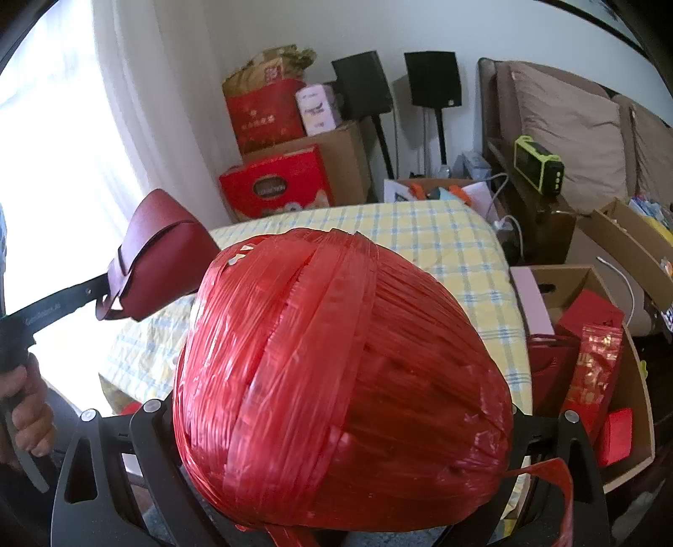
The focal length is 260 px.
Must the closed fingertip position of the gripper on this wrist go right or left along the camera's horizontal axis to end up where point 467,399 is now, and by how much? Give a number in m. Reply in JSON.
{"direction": "right", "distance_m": 0.034}

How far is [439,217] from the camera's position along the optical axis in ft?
1.189

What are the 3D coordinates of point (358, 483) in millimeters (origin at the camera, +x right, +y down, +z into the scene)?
(6, 43, 42)

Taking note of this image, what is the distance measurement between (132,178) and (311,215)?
0.429 metres

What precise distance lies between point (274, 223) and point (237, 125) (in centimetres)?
49.6

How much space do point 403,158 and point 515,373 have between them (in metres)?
1.065

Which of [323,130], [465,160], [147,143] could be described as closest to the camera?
[147,143]

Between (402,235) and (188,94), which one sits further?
(188,94)

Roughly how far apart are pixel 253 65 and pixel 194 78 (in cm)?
19.6

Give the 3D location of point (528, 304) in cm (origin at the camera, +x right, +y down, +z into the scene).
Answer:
(29.0, 3.7, 29.8)

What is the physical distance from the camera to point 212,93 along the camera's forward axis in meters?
0.595

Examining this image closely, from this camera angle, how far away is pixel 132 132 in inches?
14.97

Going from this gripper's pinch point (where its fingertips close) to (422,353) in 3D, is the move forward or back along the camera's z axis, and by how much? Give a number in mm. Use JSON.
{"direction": "back", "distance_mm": 72}

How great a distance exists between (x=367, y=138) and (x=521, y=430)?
1027 millimetres

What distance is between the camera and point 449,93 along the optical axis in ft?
2.186

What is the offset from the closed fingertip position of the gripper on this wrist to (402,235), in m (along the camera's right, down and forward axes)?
(0.099, -0.097, 0.220)

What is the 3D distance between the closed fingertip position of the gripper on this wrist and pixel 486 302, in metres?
0.185

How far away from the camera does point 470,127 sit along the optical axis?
0.856 meters

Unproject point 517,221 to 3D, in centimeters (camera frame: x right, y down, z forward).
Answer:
(44.1, -13.6, 48.2)

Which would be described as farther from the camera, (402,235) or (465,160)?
(465,160)

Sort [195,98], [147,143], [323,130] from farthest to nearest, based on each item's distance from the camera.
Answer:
1. [323,130]
2. [195,98]
3. [147,143]

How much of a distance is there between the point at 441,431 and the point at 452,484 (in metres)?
0.018

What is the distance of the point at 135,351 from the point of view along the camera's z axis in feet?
1.001

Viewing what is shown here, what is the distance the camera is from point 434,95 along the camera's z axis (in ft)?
2.244

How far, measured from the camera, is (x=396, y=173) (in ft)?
3.445

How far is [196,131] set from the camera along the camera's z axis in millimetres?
582
